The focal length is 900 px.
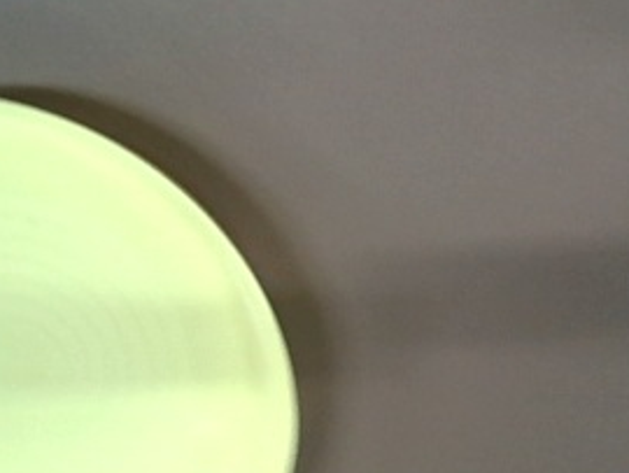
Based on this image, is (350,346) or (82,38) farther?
(350,346)

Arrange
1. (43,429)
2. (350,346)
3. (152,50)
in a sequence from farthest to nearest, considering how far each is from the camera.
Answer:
1. (43,429)
2. (350,346)
3. (152,50)

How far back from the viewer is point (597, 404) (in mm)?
270

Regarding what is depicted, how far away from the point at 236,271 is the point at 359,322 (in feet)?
0.14

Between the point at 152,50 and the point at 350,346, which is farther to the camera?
the point at 350,346

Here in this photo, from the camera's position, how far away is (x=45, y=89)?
10.19 inches

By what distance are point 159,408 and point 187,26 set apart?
11.9cm

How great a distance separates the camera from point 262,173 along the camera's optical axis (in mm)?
258

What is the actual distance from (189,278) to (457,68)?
9.8cm

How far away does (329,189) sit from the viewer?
0.844 feet

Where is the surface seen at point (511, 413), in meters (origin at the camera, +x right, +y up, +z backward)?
(0.061, -0.054, -0.275)

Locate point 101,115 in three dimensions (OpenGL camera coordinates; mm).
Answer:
(-60, 34, -259)

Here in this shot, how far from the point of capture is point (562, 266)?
25.6 centimetres

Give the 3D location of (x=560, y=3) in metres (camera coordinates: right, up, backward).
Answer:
(0.064, 0.061, -0.229)

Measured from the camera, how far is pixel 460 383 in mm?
274

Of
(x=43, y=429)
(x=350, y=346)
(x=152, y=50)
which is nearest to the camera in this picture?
(x=152, y=50)

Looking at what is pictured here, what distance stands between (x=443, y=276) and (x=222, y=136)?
0.246ft

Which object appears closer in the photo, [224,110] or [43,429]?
[224,110]

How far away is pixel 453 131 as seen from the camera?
0.807 feet

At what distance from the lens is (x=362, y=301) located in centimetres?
26.8

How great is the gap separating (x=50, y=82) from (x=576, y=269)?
158mm

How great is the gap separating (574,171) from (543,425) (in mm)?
82

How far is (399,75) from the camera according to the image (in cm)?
24.2
